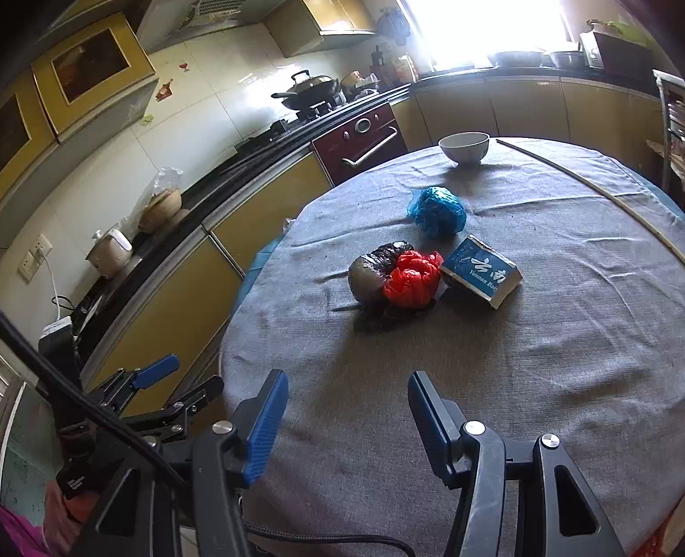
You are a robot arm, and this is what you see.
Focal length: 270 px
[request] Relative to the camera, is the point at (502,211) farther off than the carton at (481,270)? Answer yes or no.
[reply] Yes
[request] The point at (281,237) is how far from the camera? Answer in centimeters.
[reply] 60.6 cm
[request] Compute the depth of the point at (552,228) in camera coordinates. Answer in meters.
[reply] 0.281 m
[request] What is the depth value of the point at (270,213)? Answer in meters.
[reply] 0.694 m
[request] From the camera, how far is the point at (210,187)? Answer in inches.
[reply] 36.8 in
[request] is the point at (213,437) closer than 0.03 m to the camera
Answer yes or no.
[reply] No
